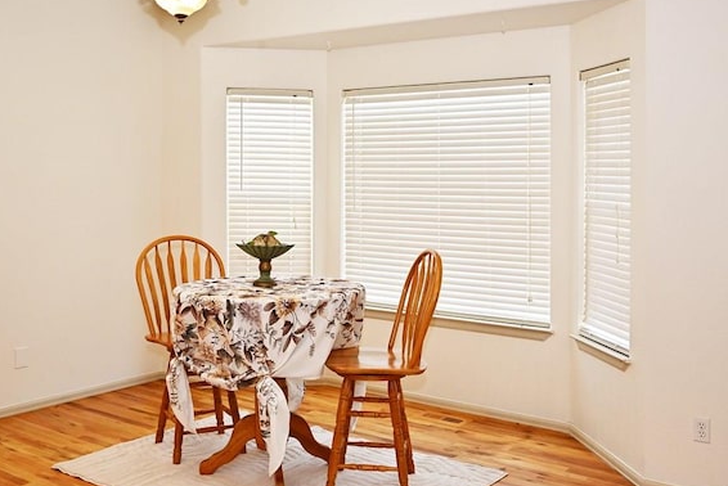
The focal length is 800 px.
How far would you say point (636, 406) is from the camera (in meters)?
3.45

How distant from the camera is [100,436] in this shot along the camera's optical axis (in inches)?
161

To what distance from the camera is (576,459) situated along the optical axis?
148 inches

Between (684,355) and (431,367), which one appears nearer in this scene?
(684,355)

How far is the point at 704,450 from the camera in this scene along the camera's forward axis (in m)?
3.24

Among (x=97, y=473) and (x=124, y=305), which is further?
(x=124, y=305)

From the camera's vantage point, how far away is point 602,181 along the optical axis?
3844 millimetres

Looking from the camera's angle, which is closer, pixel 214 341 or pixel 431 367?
pixel 214 341

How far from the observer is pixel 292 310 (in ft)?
10.5

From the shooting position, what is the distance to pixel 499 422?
436 cm

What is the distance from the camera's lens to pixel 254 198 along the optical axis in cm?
502

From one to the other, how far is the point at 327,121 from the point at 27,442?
2499 millimetres

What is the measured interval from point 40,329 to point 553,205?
2.96 meters

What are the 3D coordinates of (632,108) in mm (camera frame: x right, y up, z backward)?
(1161, 582, -3489)

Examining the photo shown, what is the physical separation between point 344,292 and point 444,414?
145 centimetres

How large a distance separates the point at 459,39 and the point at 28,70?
2.41m

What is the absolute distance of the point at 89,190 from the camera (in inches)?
189

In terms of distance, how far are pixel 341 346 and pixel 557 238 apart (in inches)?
54.9

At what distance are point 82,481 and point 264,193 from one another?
2.15m

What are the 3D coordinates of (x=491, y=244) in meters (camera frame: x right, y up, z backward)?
(0.71, -0.01, -4.46)

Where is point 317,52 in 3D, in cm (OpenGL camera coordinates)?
(-29, 118, -498)
